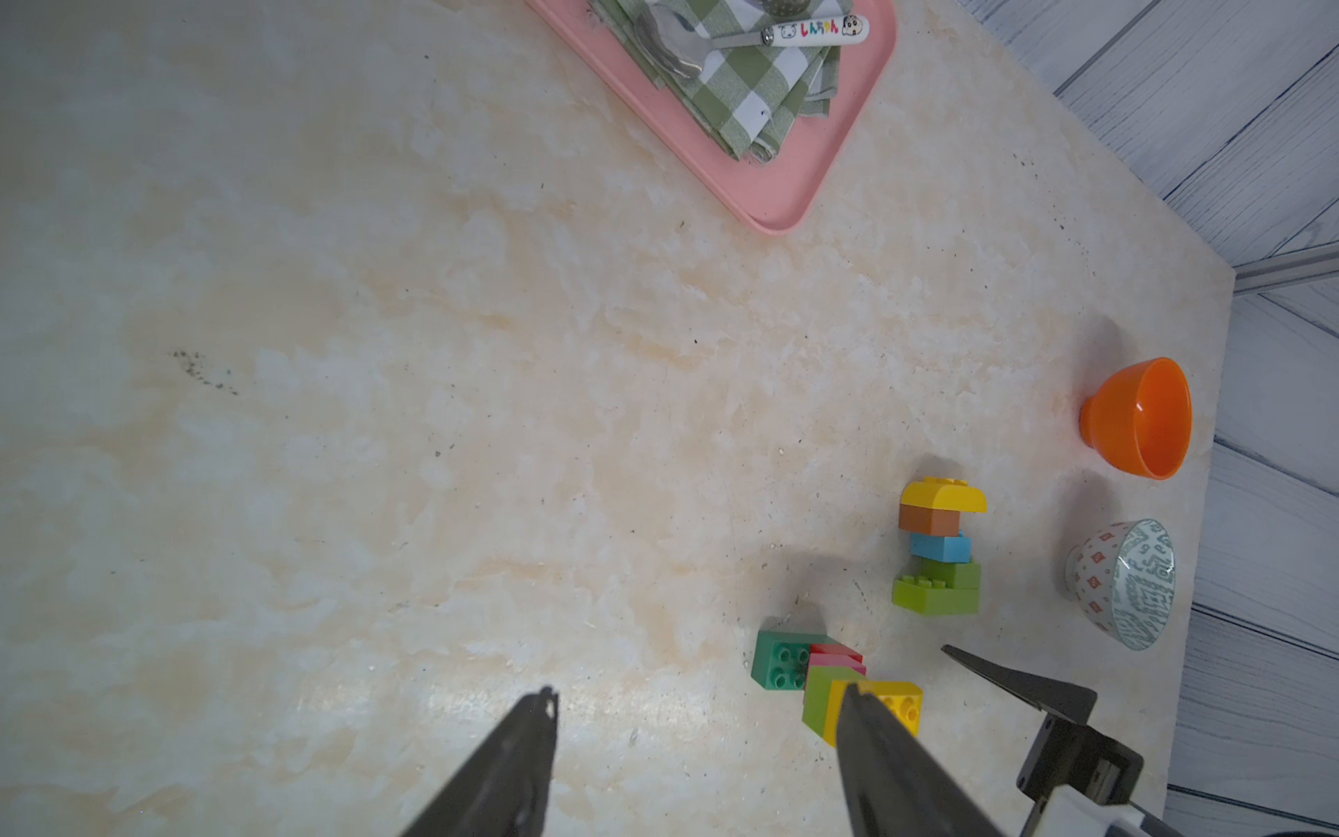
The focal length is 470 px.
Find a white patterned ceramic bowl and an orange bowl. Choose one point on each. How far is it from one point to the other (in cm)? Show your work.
White patterned ceramic bowl: pixel (1137, 614), depth ≈ 46.4 cm
Orange bowl: pixel (1155, 434), depth ≈ 47.0 cm
Gap in the image plane ≈ 17.0 cm
Depth gap = 47.0 - 46.4 = 0.6 cm
Straight-line distance = √(gap in the image plane² + depth gap²) = √(17.0² + 0.6²) = 17.0 cm
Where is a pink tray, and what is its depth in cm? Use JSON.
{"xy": [769, 193], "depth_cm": 32.0}
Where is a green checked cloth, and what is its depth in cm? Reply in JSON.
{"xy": [760, 85], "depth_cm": 30.2}
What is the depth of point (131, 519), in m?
0.201
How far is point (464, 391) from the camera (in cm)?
25.1
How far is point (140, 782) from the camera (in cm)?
20.4
